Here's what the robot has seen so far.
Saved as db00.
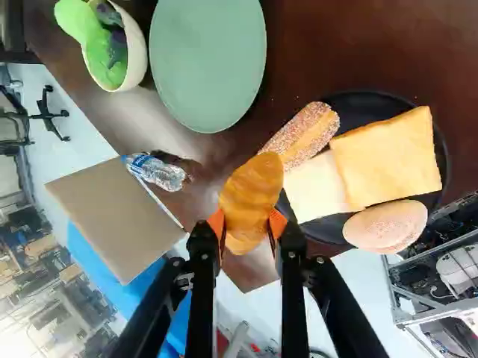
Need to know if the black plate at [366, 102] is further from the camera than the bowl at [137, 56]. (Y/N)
N.
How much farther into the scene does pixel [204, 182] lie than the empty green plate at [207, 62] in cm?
Around 11.3 cm.
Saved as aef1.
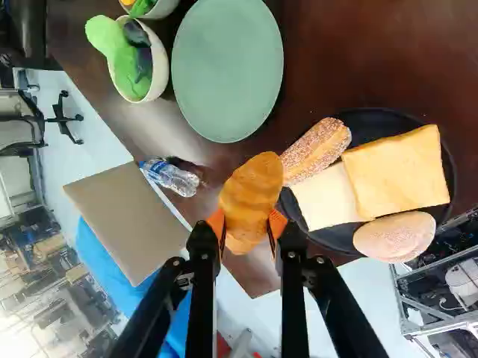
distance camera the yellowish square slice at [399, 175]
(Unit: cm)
Around 24.8 cm.
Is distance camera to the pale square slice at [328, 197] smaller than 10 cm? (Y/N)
N.
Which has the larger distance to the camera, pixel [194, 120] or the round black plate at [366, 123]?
Pixel [194, 120].
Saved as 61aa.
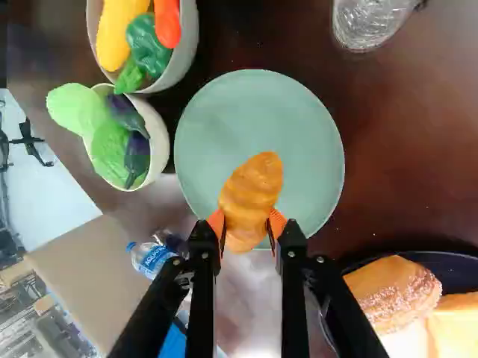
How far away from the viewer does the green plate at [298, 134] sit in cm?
Around 22.6 cm.
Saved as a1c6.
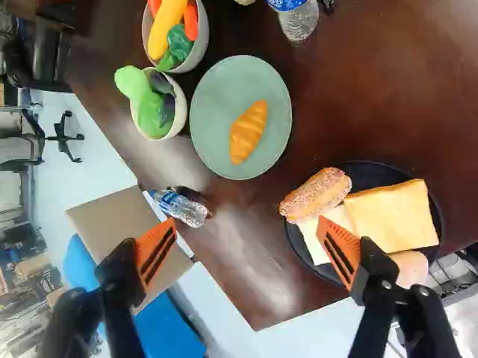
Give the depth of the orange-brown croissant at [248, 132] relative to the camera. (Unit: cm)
Around 36.0 cm.
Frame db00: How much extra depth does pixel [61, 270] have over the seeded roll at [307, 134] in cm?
Around 388.9 cm.
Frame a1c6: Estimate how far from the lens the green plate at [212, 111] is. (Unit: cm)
Around 42.4 cm.
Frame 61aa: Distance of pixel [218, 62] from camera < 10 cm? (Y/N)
N.
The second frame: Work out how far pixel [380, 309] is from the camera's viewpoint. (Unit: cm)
Around 115.0 cm.
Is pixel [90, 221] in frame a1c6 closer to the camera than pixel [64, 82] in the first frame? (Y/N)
N.
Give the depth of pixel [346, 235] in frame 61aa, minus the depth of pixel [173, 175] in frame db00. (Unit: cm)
-17.9 cm.
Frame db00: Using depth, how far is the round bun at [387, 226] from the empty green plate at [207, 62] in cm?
Around 39.2 cm.
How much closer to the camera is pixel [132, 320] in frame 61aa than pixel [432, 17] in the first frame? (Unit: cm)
10.6 cm.
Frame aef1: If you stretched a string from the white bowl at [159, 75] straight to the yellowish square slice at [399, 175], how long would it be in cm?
Around 47.2 cm.
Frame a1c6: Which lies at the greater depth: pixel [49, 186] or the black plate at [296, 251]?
Pixel [49, 186].
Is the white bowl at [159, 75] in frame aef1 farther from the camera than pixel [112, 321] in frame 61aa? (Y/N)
N.
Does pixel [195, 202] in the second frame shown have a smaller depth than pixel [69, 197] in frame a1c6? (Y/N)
Y.
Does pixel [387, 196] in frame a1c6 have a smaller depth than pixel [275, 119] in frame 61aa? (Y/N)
N.
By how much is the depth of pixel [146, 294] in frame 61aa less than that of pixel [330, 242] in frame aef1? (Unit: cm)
24.5 cm.
